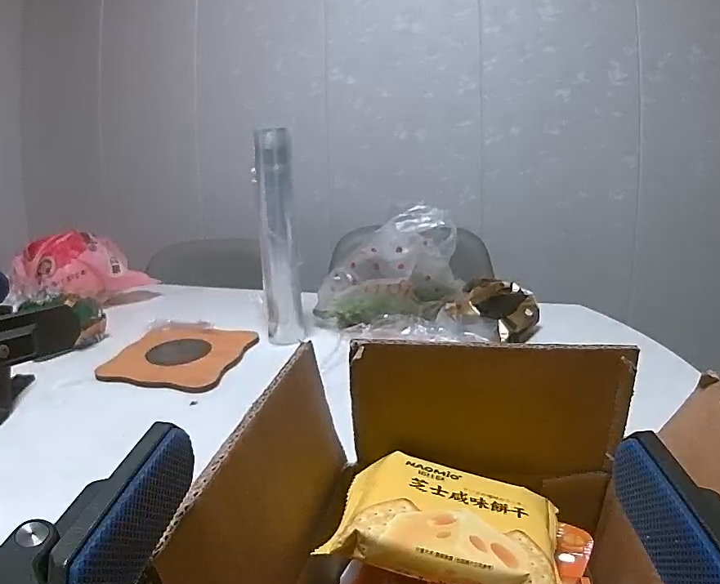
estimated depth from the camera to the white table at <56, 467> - 41 cm.
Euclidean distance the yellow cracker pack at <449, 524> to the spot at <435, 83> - 117 cm.
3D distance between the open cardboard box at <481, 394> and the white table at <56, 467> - 42 cm.
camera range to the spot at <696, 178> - 104 cm.
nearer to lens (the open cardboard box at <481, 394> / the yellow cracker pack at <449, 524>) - The yellow cracker pack.
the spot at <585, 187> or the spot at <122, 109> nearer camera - The spot at <585, 187>.
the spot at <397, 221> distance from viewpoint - 65 cm.
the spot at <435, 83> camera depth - 116 cm.
